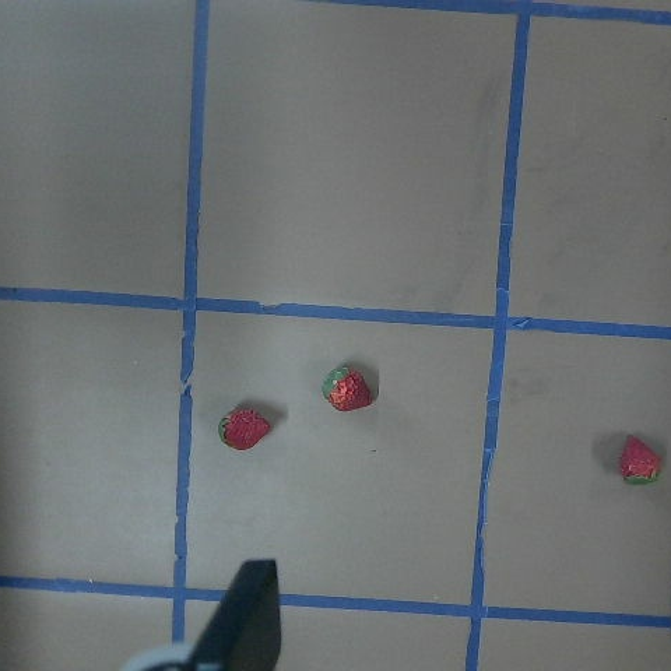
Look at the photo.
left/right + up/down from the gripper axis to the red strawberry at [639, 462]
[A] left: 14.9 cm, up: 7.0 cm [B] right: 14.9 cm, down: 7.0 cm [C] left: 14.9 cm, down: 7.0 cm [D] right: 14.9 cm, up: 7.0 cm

[B]

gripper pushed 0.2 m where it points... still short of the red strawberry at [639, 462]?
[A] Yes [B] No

[A]

